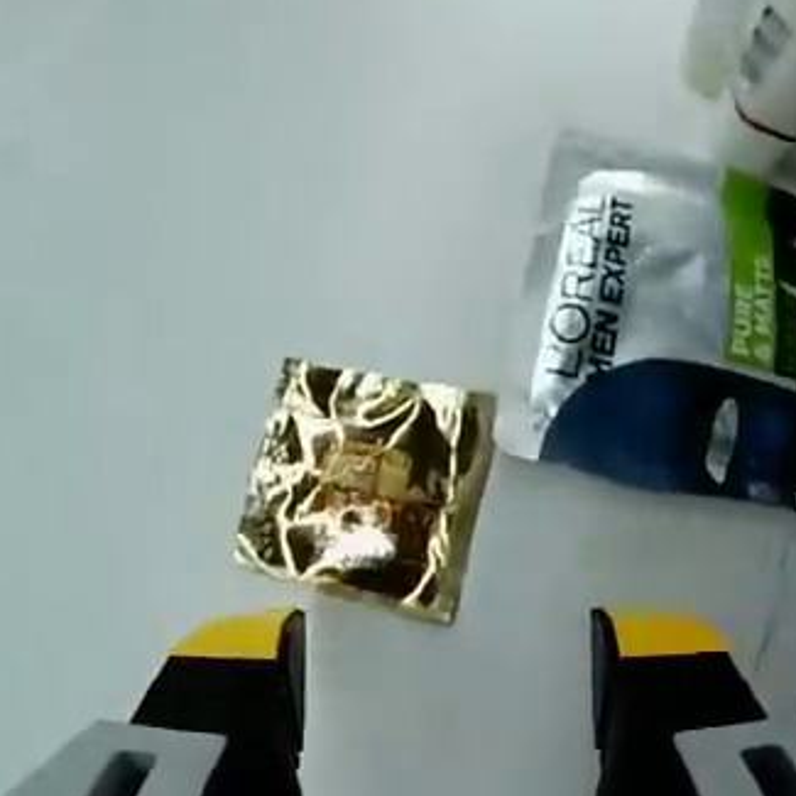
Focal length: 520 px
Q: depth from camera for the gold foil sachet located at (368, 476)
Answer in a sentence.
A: The camera sees the gold foil sachet located at (368, 476) at a depth of 14.1 cm.
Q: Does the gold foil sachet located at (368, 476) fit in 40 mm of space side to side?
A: No.
